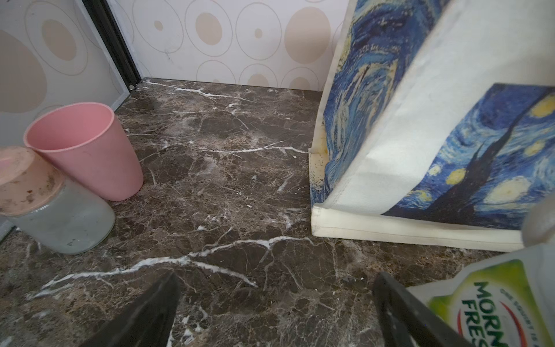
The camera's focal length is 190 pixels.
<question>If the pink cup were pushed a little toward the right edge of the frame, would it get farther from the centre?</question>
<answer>No.</answer>
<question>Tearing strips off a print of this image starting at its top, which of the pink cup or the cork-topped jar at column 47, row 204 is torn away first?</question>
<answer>The pink cup.</answer>
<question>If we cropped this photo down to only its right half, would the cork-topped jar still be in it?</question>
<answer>No.</answer>
